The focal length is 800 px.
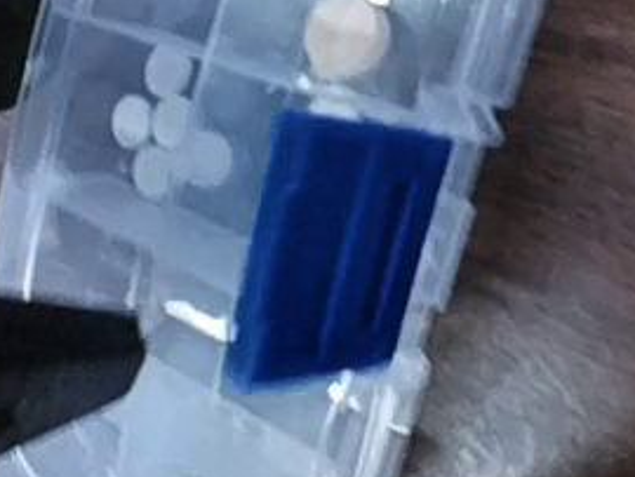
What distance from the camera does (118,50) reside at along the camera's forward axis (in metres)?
0.11

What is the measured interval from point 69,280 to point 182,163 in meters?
0.03

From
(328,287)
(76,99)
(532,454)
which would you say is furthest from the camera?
(76,99)

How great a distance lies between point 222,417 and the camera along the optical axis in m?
0.11

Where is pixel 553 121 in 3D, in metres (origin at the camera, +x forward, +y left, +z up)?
(0.092, -0.028, 0.014)

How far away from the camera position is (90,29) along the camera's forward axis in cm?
11.3

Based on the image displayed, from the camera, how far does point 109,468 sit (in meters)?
0.12

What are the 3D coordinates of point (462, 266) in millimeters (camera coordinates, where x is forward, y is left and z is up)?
(99, -18, -4)

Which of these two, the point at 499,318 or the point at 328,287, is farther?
the point at 499,318

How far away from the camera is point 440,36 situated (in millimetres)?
95

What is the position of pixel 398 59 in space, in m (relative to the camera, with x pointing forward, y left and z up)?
(0.097, -0.010, 0.022)

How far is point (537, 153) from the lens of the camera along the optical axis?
0.306 feet

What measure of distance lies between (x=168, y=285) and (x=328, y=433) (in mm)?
32

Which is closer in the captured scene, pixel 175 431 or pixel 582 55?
pixel 582 55

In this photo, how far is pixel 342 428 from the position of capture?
10.1 centimetres

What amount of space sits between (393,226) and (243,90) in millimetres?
40

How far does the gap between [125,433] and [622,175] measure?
7.9 cm

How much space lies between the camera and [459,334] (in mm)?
100

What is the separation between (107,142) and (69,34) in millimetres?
17

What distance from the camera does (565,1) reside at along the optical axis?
0.09 meters

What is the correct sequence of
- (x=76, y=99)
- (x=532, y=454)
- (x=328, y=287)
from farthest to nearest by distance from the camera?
(x=76, y=99) → (x=532, y=454) → (x=328, y=287)
